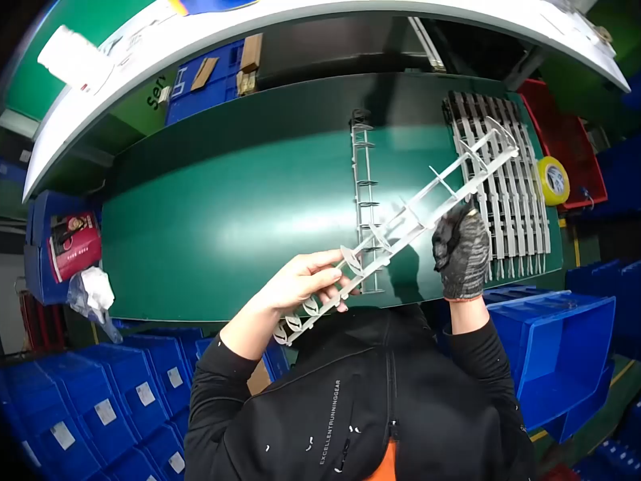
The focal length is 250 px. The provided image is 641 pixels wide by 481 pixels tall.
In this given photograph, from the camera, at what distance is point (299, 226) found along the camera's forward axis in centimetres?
55.2

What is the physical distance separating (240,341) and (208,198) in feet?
1.37

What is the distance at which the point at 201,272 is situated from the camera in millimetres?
569

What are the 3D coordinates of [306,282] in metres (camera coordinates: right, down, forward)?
(-0.018, 0.053, 0.308)

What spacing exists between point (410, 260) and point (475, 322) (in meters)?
0.24

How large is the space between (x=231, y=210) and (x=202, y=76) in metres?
0.59

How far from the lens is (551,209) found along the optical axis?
1.418 feet

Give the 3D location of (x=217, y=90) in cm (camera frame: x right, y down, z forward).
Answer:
(-36.7, -51.4, 68.1)

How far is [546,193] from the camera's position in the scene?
1.380 ft

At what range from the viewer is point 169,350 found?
1078 millimetres

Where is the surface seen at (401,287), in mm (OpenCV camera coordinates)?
(175, 102, 508)

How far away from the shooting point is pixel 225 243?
1.870 feet

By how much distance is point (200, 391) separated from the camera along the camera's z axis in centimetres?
27.5

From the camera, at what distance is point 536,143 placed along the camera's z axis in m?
0.44

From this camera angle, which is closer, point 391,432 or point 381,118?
point 391,432

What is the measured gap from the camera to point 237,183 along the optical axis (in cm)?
60.4

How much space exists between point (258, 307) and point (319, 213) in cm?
28.6

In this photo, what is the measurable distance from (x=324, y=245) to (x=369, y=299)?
151mm

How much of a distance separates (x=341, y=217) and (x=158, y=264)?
515 mm
